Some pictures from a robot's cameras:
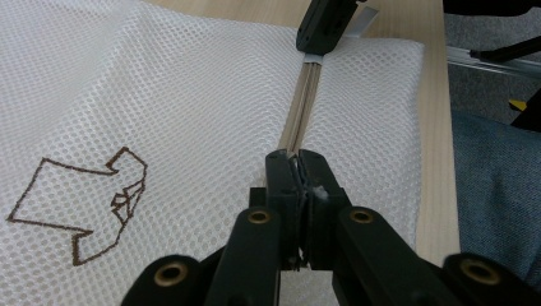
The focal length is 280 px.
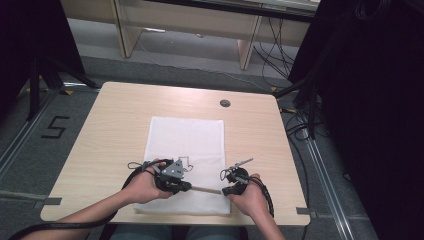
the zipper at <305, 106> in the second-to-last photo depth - 17.2 cm
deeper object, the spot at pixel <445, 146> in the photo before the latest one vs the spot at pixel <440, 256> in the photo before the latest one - the spot at pixel <445, 146> in the photo before the latest one
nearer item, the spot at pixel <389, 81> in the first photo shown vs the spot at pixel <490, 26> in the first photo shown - the spot at pixel <389, 81> in the first photo shown
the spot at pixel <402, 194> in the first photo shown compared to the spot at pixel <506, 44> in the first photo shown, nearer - the spot at pixel <402, 194> in the first photo shown
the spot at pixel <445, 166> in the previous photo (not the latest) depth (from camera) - 15.8 cm
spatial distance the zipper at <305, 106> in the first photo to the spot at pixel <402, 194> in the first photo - 7.5 cm
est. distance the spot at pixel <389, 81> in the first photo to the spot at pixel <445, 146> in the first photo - 5.2 cm
